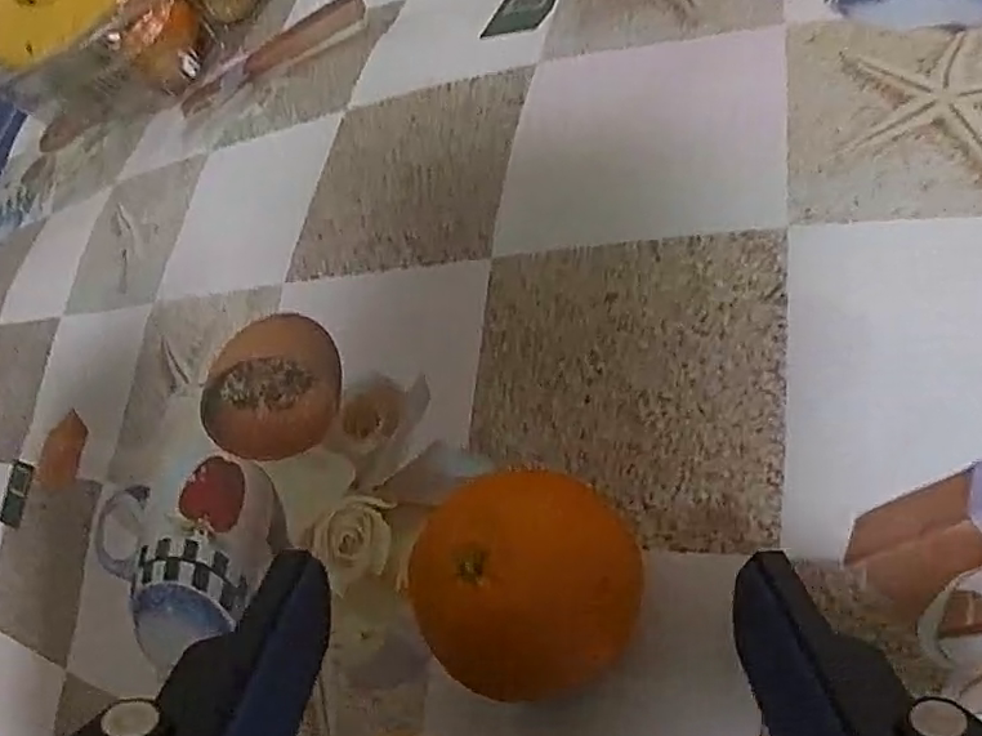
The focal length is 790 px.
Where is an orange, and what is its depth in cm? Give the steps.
Position in the image: (525, 572)
Edge pixels: (418, 620), (638, 546)
Size in pixels = sqrt((638 - 418)**2 + (620 - 546)**2) = 232 px
Physical size ~ 3.7 cm
Depth = focal length * physical size / size in pixels = 790 * 3.7 / 232 = 12.6 cm
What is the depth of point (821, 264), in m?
0.14
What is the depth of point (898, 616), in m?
0.11
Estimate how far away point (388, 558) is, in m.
0.17
